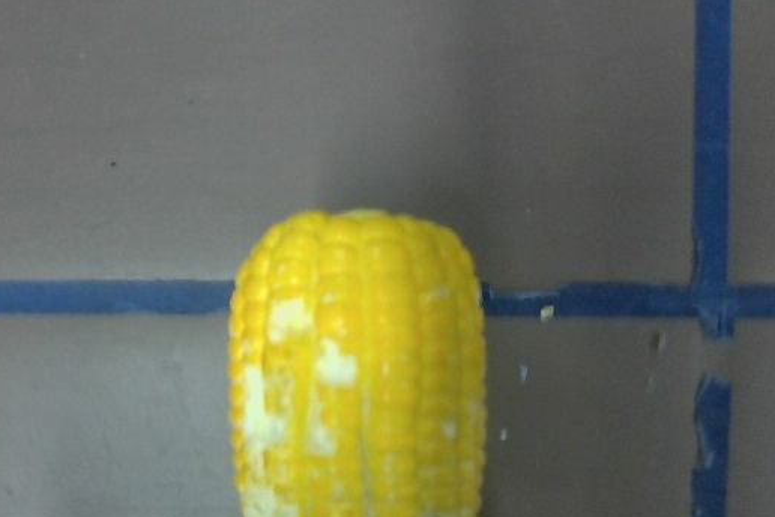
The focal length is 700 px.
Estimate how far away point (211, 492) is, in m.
0.210
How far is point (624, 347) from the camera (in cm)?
20.1
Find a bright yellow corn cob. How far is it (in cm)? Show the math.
Location: (358, 353)
Opposite edges: (235, 451), (482, 451)
Size in pixels = 482 − 235 = 247 px
Real size ≈ 4.4 cm
Distance = focal length × real size ÷ size in pixels = 700 × 4.4 ÷ 247 = 12.5 cm
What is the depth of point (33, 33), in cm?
20.7
